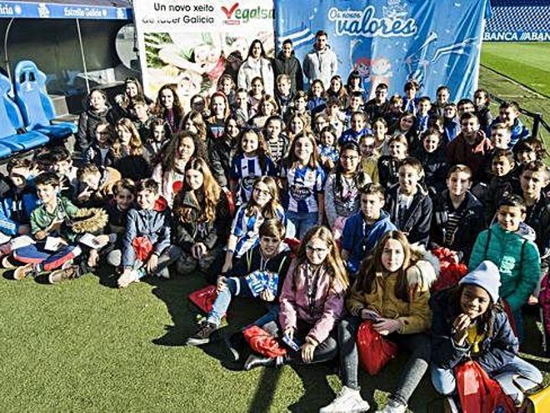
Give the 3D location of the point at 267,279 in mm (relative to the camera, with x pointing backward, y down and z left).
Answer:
(-4026, 623, 58)

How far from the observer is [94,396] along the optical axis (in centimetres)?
340

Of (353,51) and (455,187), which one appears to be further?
(353,51)

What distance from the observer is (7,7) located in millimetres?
6720

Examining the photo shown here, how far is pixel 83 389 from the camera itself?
11.4 feet

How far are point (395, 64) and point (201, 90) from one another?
13.5 feet

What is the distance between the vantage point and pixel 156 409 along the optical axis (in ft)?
10.7

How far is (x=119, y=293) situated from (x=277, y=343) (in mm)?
1843

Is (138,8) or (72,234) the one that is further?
(138,8)

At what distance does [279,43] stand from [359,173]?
244 inches

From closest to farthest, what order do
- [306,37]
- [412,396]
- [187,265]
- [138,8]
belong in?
1. [412,396]
2. [187,265]
3. [138,8]
4. [306,37]

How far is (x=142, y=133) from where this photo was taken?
6.86 meters

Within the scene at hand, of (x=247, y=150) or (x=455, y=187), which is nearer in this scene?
(x=455, y=187)

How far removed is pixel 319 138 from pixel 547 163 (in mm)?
4819

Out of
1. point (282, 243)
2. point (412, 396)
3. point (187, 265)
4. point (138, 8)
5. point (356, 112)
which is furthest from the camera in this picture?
point (138, 8)

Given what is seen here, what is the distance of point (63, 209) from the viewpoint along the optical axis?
211 inches

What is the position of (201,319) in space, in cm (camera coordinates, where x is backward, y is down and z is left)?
(-422, 100, 65)

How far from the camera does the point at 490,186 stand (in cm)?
481

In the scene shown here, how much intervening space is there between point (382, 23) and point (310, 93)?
3.00m

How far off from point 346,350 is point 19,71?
751cm

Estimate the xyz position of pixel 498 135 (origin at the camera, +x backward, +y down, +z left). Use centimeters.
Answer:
(-558, -86, -271)

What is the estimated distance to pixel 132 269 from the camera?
4792 millimetres

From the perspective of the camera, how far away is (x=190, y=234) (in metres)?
5.10
